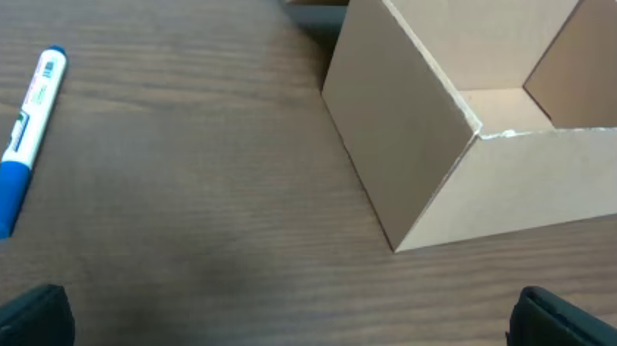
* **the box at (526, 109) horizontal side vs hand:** Right
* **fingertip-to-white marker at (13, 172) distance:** 20 centimeters
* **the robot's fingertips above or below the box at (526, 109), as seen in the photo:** Below
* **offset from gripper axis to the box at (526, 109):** Right: 20 centimeters, down: 7 centimeters
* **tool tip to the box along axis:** 29 centimeters
